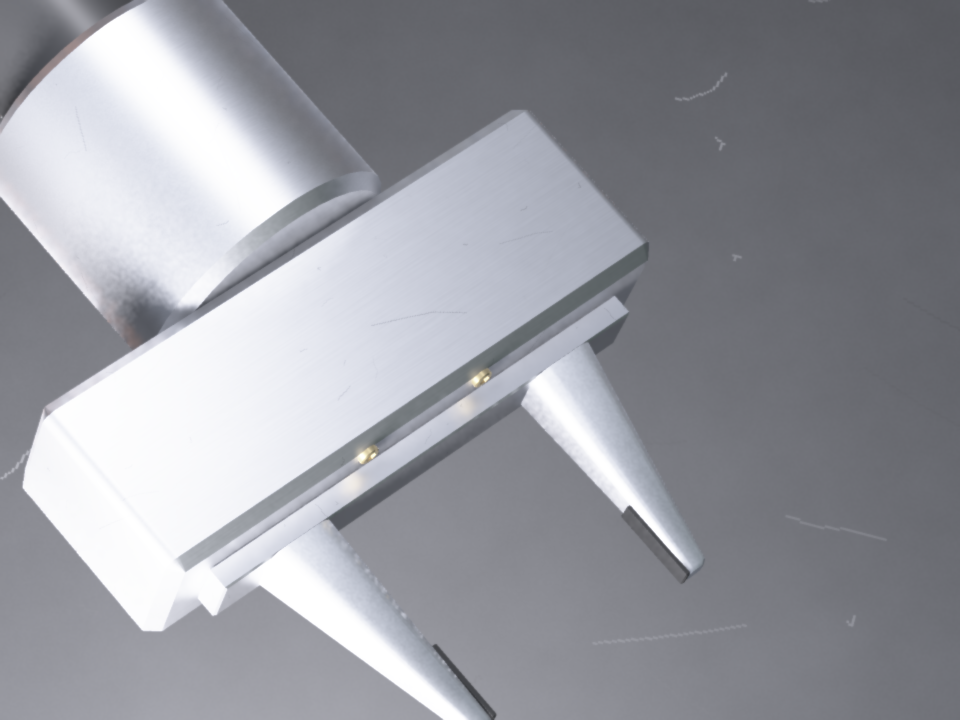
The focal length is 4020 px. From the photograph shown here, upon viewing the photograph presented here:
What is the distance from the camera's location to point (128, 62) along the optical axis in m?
0.89

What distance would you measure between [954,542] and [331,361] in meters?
0.32

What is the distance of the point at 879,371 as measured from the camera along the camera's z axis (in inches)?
46.21

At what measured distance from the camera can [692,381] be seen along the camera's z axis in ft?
3.84

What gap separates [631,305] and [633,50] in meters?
0.09

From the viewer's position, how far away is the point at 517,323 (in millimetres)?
898

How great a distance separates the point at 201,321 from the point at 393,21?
1.199 feet

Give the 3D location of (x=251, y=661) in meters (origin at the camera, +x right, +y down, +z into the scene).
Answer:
(-0.064, 0.085, 1.127)

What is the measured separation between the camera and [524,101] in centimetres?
121.7

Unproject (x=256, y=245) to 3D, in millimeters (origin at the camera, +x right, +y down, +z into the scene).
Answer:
(-49, -25, 878)

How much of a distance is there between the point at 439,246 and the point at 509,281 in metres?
0.02

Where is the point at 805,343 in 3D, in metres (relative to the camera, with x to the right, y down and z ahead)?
(0.095, -0.005, 1.178)

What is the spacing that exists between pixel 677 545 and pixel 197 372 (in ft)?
0.38

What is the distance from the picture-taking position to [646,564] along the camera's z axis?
3.749 ft

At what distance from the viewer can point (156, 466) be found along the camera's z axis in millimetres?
859

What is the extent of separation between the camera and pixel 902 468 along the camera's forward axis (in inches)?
45.61

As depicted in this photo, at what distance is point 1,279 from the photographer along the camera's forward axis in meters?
1.19

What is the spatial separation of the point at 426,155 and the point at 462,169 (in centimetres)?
29.4
